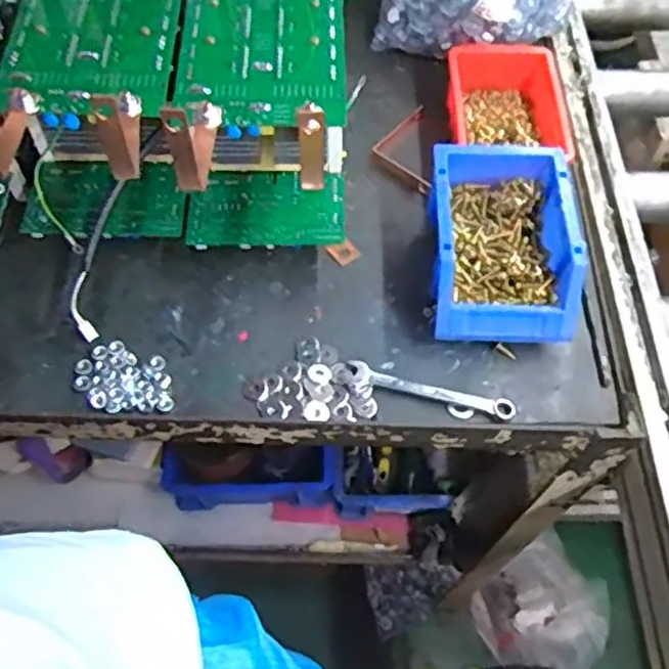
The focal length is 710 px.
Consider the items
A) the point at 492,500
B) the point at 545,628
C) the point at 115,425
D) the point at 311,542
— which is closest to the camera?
the point at 115,425

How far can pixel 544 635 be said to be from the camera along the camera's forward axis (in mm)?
1061

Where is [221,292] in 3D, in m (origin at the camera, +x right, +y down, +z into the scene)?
(-0.093, -0.035, 0.589)

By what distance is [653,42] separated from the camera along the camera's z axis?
3.686ft

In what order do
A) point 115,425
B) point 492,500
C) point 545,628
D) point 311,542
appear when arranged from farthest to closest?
point 545,628, point 311,542, point 492,500, point 115,425

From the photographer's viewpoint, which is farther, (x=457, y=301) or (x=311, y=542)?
(x=311, y=542)

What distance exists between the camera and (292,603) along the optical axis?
112.8 centimetres

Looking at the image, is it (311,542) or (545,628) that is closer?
(311,542)

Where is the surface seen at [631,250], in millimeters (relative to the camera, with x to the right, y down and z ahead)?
(265, -75, 635)

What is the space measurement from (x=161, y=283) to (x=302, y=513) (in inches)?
16.43

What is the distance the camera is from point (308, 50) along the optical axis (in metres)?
0.540

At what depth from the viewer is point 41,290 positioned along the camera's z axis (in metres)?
0.582

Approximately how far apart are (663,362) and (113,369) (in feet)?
1.420

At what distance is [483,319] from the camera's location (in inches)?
21.17

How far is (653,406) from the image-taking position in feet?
1.827

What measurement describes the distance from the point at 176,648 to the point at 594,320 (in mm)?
399

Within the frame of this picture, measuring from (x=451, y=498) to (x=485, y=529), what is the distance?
0.169 ft

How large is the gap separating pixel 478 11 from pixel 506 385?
345 millimetres

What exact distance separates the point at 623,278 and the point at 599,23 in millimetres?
390

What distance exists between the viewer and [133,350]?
55.1 centimetres

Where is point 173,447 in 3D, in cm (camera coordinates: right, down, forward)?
(-18.2, 12.8, 80.7)

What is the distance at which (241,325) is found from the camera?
575mm

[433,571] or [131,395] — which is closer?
[131,395]
